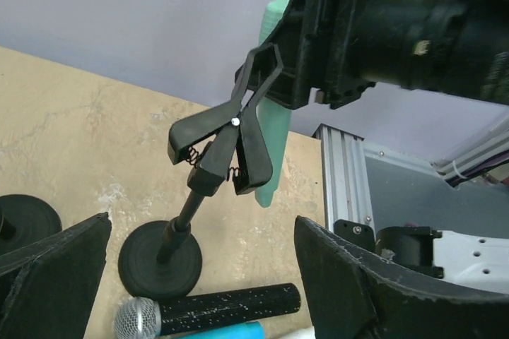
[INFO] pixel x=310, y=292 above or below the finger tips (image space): below
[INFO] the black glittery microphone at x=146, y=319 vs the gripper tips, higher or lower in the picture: lower
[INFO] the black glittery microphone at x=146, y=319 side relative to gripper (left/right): left
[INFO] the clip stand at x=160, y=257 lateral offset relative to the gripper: 0.06 m left
